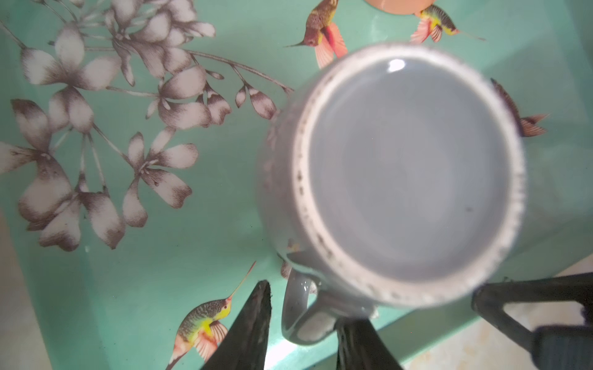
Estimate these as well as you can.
Check whether the handle lies right of the TCP. Write 1 for yes and 0 for no.
1
